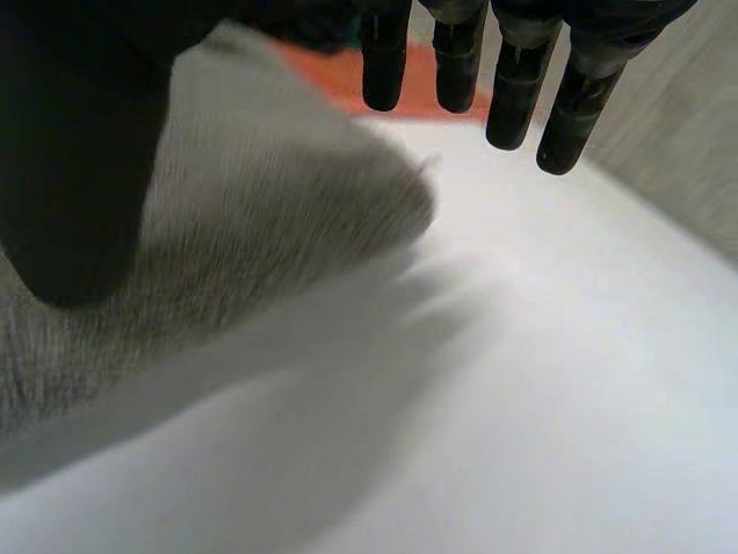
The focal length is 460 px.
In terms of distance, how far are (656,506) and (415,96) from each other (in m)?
0.414

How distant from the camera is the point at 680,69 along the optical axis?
0.517 metres

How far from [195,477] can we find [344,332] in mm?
86

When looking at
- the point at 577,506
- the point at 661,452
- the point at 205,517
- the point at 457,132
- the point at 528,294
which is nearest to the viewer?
the point at 205,517

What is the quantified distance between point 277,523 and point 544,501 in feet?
0.358

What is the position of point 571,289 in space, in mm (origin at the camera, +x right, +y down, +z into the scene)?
(145, 9, 327)

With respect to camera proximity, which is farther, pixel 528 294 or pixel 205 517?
pixel 528 294

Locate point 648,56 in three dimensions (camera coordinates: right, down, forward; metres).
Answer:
(0.329, -0.260, 0.534)

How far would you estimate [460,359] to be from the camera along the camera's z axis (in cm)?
22.4

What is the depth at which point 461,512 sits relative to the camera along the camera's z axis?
0.165m

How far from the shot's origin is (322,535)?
5.60 inches

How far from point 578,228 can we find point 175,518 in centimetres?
39.9

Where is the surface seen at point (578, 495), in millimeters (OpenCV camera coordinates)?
(89, 92, 193)

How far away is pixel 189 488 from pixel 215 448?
14 mm

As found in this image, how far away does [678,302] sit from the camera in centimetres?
39.5

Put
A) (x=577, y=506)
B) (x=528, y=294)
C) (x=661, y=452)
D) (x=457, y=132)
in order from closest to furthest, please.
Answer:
1. (x=577, y=506)
2. (x=661, y=452)
3. (x=528, y=294)
4. (x=457, y=132)

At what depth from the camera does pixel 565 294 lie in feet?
1.039

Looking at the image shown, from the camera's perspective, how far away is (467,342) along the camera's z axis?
236 millimetres

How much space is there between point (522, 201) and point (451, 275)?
175 millimetres

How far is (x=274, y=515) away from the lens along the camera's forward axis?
0.464 ft

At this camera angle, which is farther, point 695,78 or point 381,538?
point 695,78

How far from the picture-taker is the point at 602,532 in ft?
0.604

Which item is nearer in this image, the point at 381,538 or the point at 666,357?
the point at 381,538
